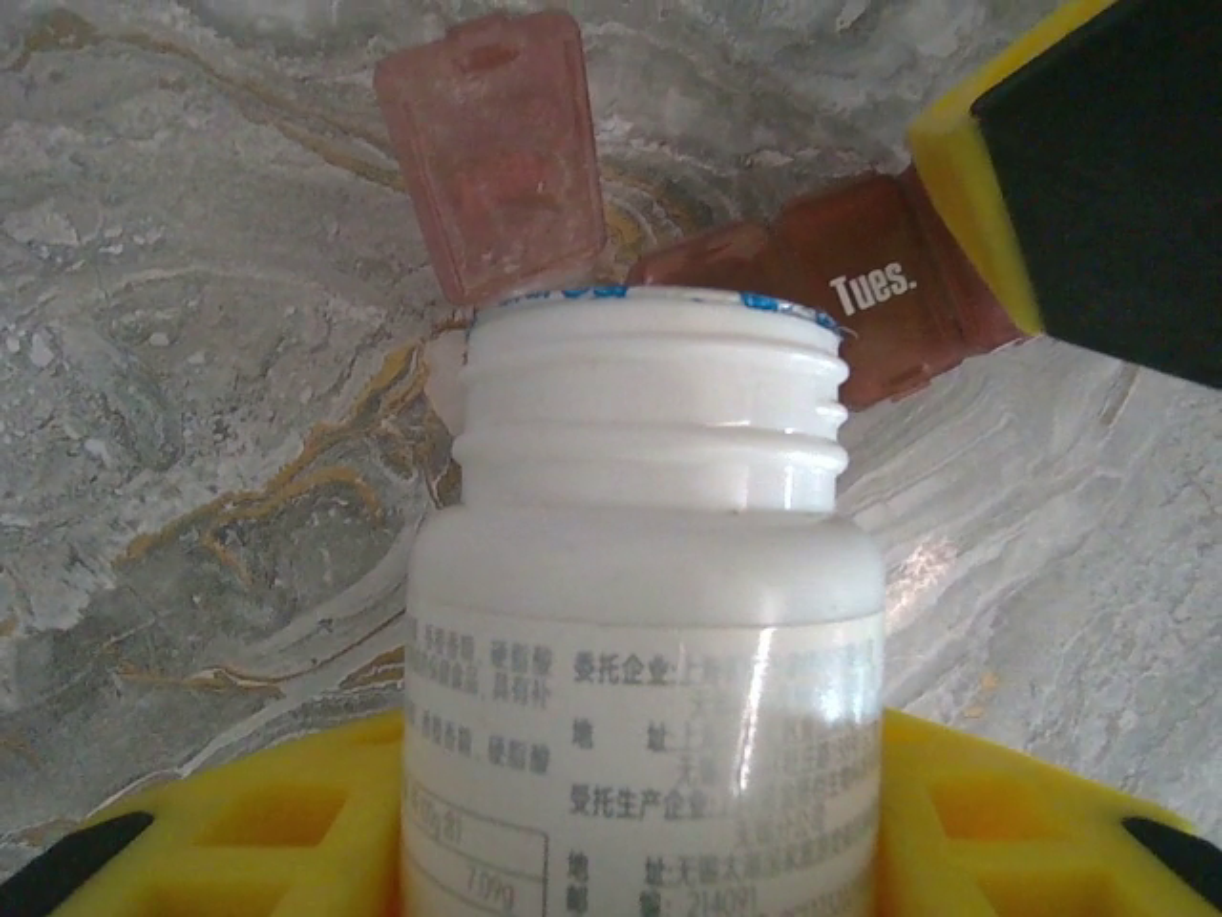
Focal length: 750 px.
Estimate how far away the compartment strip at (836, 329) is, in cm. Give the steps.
Real size ≈ 3.9 cm
Opposite edges: (789, 203), (865, 408)
Apparent size = √((865 − 789)² + (408 − 203)²) = 219 px
Distance from the camera = focal length × real size / apparent size = 750 × 3.9 / 219 = 13.4 cm
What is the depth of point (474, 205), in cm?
10.7
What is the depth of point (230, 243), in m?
0.132
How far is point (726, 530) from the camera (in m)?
0.059
